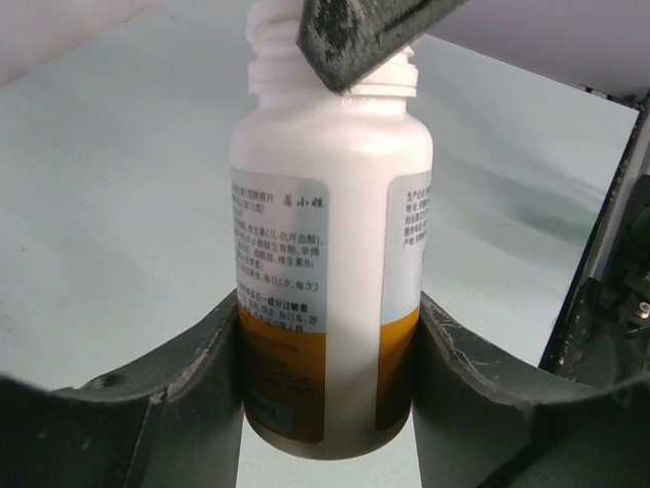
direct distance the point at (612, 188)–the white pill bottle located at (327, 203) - 510 millimetres.
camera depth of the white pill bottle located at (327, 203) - 92 millimetres.
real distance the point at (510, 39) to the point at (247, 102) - 421 millimetres.
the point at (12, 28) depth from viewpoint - 559 millimetres.
